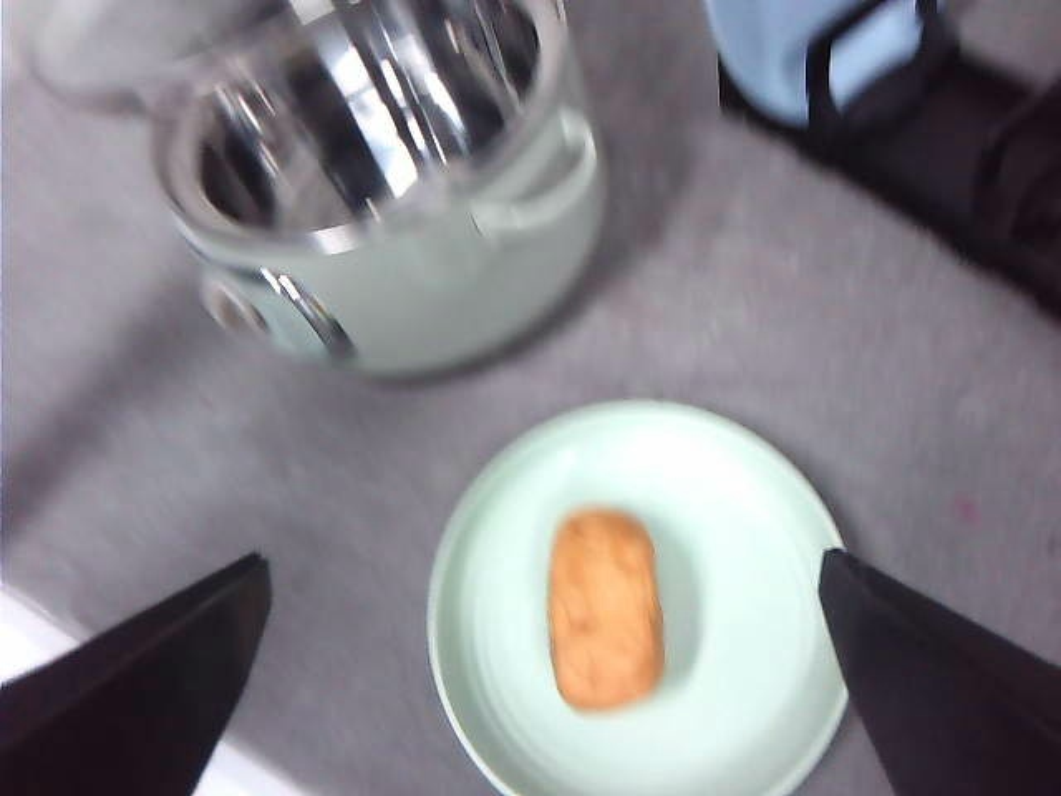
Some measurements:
What's your best estimate of how long the potato is?
A: 0.143 metres
B: 0.086 metres
B
How far should the jaws open to grab the potato?
A: 0.048 metres
B: 0.031 metres
C: 0.013 metres
D: 0.020 metres
A
